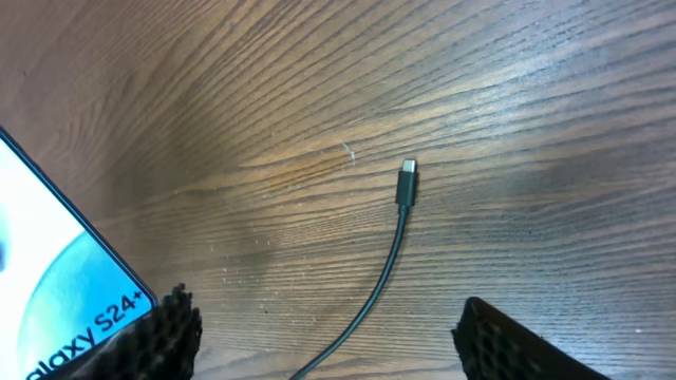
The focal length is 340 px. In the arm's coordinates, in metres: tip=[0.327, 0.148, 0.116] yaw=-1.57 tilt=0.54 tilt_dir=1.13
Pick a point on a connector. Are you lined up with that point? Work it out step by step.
Connector: pixel (407, 184)
Spot straight below the gripper: (438, 209)
Error right in the image ≈ -0.017 m
Error up in the image ≈ 0.015 m
Image right, in the arm's axes = (cos(yaw), sin(yaw)) = (cos(-1.57), sin(-1.57)) = (0.001, -1.000)
Image up, in the arm's axes = (-sin(yaw), cos(yaw)) = (1.000, 0.001)
Move = error right · image right + error up · image up = -0.017 · (0.001, -1.000) + 0.015 · (1.000, 0.001) = (0.015, 0.017) m
Goal = tip + move = (0.327, 0.148) + (0.015, 0.017) = (0.342, 0.165) m
Distance to move = √(0.015² + 0.017²) = 0.023 m
Lined up (within 0.02 m)? 0.023 ≥ 0.02, so no
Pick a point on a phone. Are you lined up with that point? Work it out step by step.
Phone: pixel (76, 296)
Spot straight below the gripper: (438, 209)
Error right in the image ≈ -0.150 m
Error up in the image ≈ -0.036 m
Image right, in the arm's axes = (cos(yaw), sin(yaw)) = (cos(-1.57), sin(-1.57)) = (0.001, -1.000)
Image up, in the arm's axes = (-sin(yaw), cos(yaw)) = (1.000, 0.001)
Move = error right · image right + error up · image up = -0.150 · (0.001, -1.000) + (-0.036) · (1.000, 0.001) = (-0.036, 0.150) m
Goal = tip + move = (0.327, 0.148) + (-0.036, 0.150) = (0.291, 0.298) m
Distance to move = √((-0.036)² + 0.150²) = 0.154 m
Lined up (within 0.02 m)? 0.154 ≥ 0.02, so no
